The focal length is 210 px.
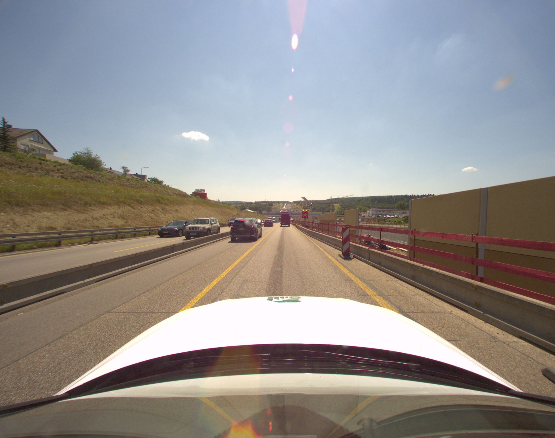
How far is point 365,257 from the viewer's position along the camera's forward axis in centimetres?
729

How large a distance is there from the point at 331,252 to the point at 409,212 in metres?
7.79

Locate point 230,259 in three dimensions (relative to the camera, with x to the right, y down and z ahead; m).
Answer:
(-1.93, 1.56, 7.82)

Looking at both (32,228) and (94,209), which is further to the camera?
(94,209)

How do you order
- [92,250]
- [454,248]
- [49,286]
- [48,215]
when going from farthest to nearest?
[48,215], [92,250], [454,248], [49,286]

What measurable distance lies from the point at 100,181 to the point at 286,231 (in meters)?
40.1

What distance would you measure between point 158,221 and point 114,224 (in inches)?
314

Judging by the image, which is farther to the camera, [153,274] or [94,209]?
[94,209]

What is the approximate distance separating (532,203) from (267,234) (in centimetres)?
1674

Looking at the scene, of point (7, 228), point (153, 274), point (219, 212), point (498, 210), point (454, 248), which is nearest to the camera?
point (153, 274)

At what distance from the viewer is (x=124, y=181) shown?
157ft

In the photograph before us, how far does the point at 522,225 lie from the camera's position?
711 centimetres

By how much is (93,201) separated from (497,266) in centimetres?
3218

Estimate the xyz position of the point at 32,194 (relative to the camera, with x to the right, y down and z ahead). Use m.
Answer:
(-20.50, -1.87, 17.12)

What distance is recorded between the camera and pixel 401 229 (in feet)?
23.3

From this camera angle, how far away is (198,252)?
979 centimetres

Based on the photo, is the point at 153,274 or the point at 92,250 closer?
the point at 153,274

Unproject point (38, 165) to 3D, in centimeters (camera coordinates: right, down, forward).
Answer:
(-3705, -786, 3165)

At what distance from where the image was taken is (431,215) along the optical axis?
37.8 ft

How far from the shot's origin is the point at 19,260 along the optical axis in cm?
811

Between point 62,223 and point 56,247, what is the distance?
24.9 feet

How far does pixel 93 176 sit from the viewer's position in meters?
39.5

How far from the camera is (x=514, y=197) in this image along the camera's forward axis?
736cm
